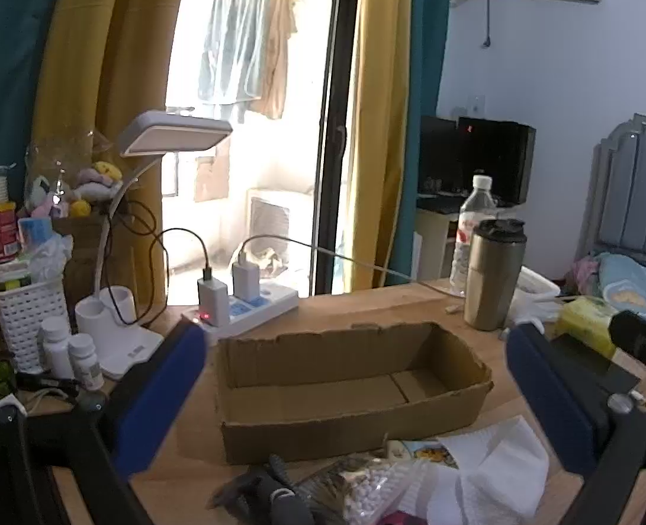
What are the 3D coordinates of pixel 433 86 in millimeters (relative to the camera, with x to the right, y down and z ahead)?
(553, -887, 1627)

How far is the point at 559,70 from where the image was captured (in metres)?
1.64

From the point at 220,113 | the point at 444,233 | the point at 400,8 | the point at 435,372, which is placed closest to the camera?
the point at 435,372

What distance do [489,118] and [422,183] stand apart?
74.3 centimetres

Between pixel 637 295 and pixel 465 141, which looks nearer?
pixel 637 295

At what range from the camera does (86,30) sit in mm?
393

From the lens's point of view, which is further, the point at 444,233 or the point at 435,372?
the point at 444,233

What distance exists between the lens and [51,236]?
348mm

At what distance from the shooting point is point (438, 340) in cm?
42.6

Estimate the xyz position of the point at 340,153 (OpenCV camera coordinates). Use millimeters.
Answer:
(64, -420, 1362)

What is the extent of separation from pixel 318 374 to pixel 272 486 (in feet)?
0.59

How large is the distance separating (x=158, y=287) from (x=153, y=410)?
59.1 centimetres

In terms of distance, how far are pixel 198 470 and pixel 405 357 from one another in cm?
27.5

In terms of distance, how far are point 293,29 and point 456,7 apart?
48.72 inches

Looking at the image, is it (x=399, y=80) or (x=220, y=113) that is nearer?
(x=399, y=80)

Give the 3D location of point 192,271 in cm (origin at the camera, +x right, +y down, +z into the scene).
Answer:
(-85.9, 7.3, 227.8)

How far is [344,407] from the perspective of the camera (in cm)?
37.6

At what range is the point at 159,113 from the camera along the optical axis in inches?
9.79

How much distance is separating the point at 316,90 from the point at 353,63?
0.21m

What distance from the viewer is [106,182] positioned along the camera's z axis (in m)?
0.46

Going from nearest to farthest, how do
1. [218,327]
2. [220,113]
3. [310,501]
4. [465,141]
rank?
[310,501], [218,327], [220,113], [465,141]

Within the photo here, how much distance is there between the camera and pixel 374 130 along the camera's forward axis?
1.07 metres

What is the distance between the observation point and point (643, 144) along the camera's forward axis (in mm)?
1421
